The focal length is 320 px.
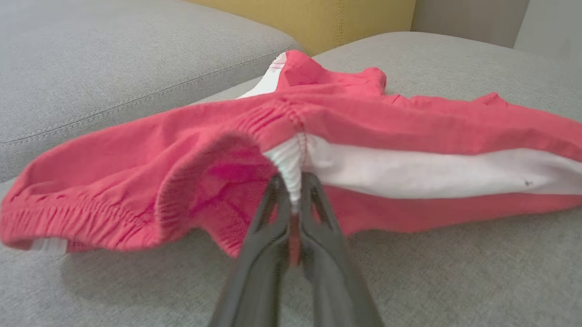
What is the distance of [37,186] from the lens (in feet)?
0.50

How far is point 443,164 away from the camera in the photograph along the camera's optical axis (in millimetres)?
138

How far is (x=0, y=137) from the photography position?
0.38 m

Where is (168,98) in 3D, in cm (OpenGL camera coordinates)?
(-17.9, 9.5, -46.7)

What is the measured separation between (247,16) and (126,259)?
73.5 cm

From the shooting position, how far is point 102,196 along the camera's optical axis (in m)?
0.14

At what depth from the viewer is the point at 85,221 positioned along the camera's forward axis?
0.457ft

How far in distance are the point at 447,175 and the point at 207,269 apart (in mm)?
123

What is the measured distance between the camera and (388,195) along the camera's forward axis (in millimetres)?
129

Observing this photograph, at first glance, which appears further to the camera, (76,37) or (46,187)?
(76,37)

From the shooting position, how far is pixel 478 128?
0.15m

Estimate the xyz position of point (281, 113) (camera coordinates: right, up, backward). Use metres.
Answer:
(-0.003, 0.017, -0.107)

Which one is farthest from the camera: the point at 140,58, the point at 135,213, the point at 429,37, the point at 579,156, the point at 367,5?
the point at 367,5

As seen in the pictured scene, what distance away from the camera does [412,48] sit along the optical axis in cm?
47.3

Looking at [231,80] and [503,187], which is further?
[231,80]

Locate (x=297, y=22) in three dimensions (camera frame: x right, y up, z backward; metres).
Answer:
(0.014, 0.300, -0.673)

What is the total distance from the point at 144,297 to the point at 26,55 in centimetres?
56.2

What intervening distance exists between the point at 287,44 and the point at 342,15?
12.3cm

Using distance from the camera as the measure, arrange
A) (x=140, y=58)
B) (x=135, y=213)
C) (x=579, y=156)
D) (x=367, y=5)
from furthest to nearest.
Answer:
(x=367, y=5)
(x=140, y=58)
(x=579, y=156)
(x=135, y=213)

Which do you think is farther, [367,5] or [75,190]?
[367,5]

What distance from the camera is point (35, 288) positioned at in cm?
16.0

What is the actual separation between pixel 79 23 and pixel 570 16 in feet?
3.74

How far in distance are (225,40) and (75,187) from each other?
467 millimetres
